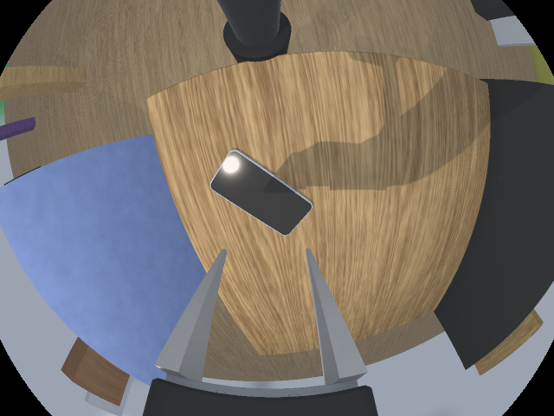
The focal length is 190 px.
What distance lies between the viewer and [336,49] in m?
0.77

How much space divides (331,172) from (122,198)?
65.3 cm

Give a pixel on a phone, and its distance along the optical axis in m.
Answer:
(260, 192), 0.278 m

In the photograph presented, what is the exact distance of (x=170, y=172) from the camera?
0.27 m

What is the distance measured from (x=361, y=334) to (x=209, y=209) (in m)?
0.62

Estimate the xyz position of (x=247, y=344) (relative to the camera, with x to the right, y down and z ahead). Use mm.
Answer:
(-385, 1758, 2004)

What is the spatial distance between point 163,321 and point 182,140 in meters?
0.70

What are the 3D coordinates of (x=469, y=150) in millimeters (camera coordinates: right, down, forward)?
(415, -124, 246)

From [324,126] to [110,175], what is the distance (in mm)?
646

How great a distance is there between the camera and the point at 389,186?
284 millimetres

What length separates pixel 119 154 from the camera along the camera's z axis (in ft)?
1.61

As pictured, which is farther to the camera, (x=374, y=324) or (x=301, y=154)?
(x=374, y=324)

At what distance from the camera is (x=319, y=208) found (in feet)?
0.98

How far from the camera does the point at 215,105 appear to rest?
9.03 inches

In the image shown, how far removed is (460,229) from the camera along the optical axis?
0.33m

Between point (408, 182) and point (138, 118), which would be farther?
point (138, 118)

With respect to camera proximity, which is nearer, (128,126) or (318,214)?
(318,214)

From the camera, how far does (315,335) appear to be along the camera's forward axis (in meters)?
0.48
